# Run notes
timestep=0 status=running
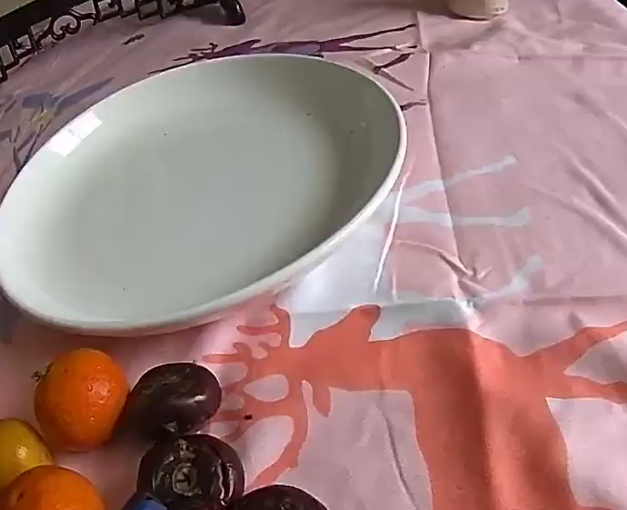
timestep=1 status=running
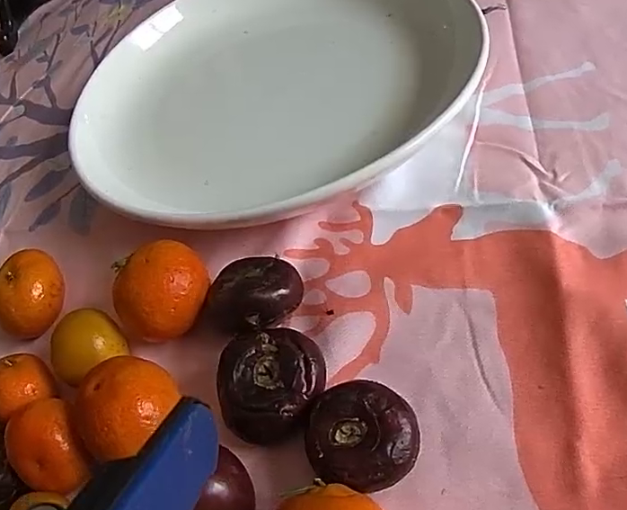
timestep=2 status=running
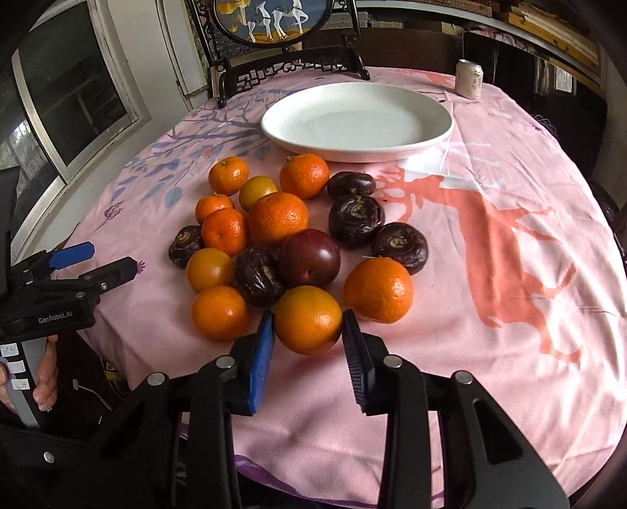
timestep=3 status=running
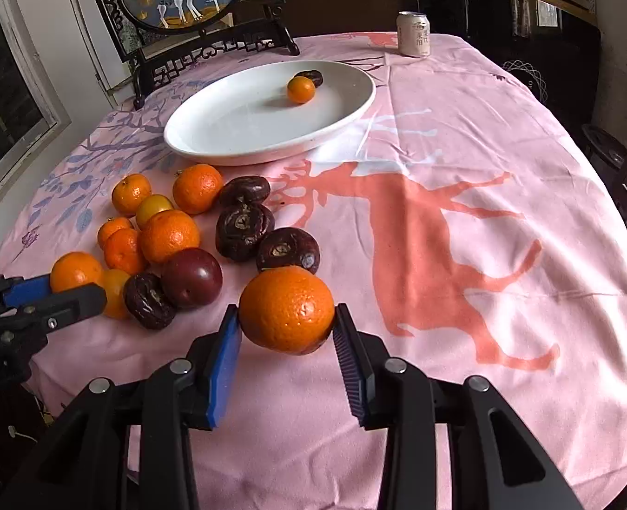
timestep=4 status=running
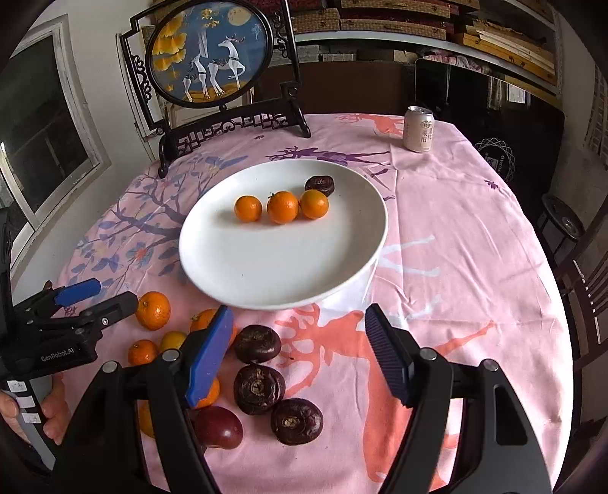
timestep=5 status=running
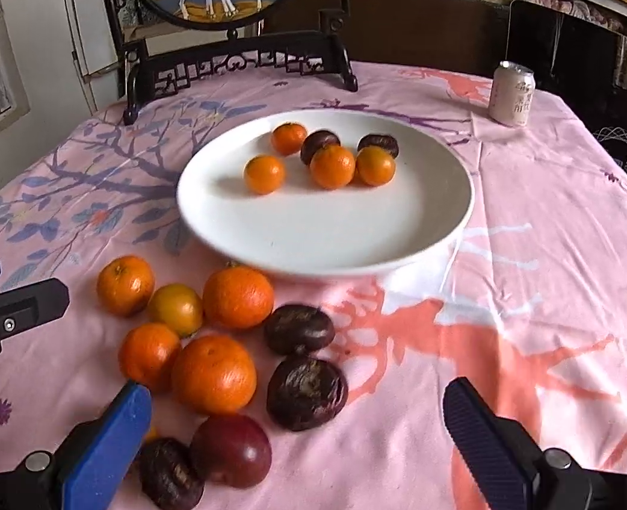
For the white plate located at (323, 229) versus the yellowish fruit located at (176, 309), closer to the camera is the yellowish fruit.
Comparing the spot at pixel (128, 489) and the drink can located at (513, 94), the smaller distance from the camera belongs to the spot at pixel (128, 489).
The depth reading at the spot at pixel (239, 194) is 334 mm.
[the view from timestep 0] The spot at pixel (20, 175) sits 344 mm from the camera.
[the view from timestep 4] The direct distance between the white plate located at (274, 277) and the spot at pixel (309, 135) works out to 394 mm.
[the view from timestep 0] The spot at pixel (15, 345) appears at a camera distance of 279 mm.
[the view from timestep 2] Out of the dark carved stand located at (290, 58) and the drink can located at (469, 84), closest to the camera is the drink can.
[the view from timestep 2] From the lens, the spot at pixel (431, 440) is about 84 mm away.
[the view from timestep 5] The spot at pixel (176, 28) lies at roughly 1204 mm from the camera.
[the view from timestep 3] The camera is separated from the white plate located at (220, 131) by 307 mm.
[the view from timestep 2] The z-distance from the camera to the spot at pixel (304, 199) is 208 mm.
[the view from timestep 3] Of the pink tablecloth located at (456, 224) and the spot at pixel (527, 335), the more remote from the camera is the pink tablecloth located at (456, 224).
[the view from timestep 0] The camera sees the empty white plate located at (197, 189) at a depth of 339 mm.
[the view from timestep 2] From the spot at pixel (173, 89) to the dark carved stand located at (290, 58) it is 1103 mm.
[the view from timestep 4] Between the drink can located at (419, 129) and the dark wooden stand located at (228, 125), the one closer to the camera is the drink can.
